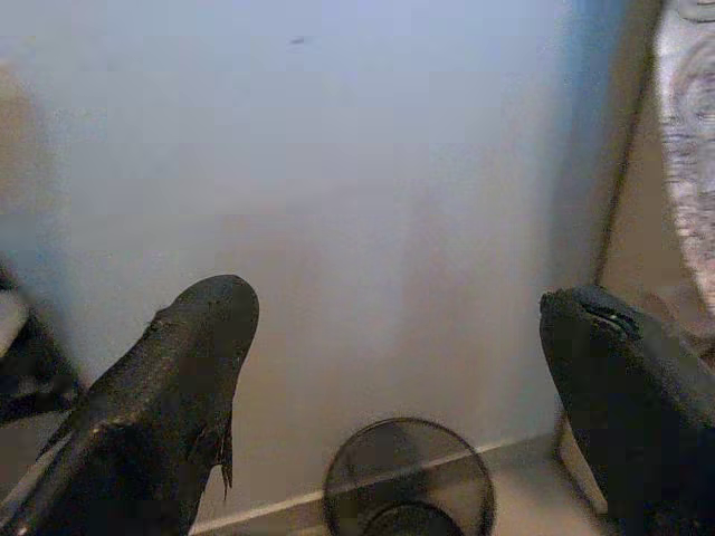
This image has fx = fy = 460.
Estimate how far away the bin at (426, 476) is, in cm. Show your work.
Real size ≈ 28.3 cm
Edges: (325, 476), (489, 476)
Apparent size = 489 - 325 = 164 px
Depth = focal length · real size / apparent size = 460 · 28.3 / 164 = 79.4 cm
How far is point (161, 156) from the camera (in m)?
0.49
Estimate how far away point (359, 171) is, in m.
0.55
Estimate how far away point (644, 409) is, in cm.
6.7
